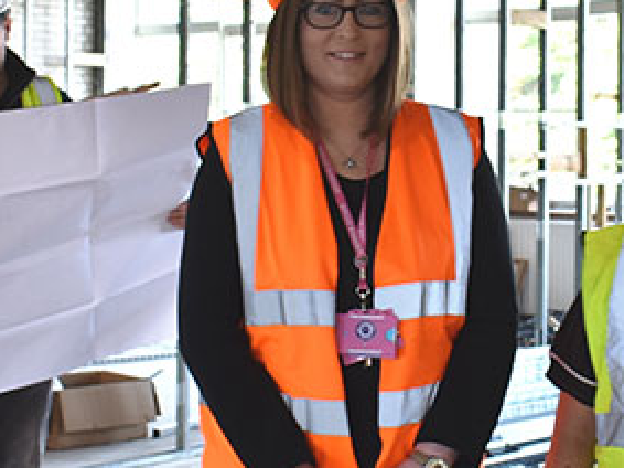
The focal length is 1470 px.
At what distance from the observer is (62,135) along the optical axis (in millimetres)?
4158

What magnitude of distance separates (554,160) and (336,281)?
324 inches

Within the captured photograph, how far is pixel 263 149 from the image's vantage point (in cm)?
224

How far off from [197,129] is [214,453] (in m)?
2.29

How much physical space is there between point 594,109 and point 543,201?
197 inches

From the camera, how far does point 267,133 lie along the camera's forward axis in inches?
88.5

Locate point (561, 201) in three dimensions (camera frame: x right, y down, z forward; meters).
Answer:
(2.62, -0.34, 15.35)

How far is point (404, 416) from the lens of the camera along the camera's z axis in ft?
7.22

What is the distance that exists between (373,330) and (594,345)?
33cm

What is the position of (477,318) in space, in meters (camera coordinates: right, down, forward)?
(0.26, 0.13, 2.27)

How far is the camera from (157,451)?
7.47m

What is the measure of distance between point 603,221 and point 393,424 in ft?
32.9

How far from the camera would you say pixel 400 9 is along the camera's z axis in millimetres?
2211

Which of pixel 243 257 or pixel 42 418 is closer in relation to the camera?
pixel 243 257

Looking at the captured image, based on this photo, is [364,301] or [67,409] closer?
[364,301]

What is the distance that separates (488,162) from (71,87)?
16.2m

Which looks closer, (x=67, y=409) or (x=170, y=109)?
(x=170, y=109)

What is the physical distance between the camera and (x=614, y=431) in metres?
2.14

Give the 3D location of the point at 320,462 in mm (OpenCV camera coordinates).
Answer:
(13, 341, 2180)

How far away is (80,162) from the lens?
422 cm

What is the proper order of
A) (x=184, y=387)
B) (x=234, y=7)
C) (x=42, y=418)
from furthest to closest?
(x=234, y=7) > (x=184, y=387) > (x=42, y=418)

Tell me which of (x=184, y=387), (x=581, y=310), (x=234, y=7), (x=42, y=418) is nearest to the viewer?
(x=581, y=310)

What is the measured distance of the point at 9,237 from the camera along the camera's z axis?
416 cm
